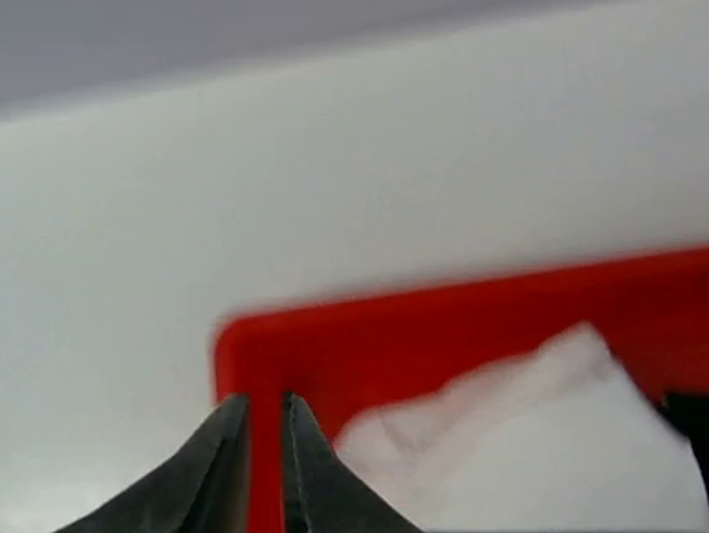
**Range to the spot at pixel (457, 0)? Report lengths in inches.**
19.6

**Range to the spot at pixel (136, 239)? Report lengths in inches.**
19.3

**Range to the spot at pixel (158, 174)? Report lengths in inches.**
19.9

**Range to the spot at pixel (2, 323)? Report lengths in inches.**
19.0

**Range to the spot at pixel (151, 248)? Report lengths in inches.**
19.2

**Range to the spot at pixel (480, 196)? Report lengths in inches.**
18.6

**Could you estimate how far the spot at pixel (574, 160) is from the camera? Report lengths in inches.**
18.6

